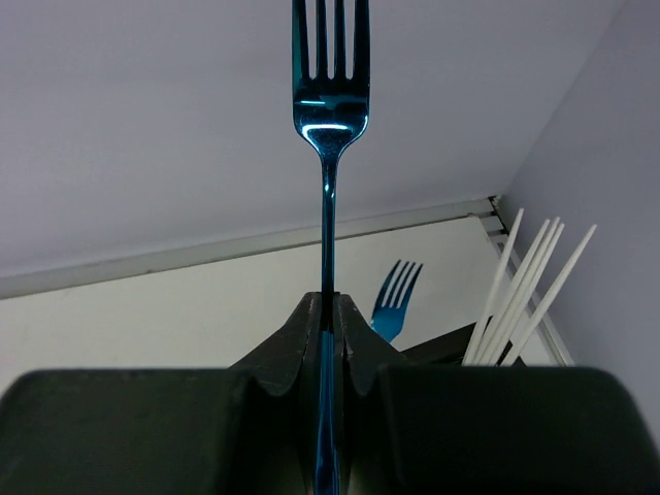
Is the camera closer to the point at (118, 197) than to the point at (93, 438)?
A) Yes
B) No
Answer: B
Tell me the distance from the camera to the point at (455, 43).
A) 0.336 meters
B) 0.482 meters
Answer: A
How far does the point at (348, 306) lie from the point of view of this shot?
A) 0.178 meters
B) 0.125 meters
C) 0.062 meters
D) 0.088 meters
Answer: B
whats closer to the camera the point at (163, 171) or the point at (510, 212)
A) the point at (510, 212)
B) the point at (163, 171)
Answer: B
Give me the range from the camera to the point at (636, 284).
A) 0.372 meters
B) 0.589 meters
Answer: A
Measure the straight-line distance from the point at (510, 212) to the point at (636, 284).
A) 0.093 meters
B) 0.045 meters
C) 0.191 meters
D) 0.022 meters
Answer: C
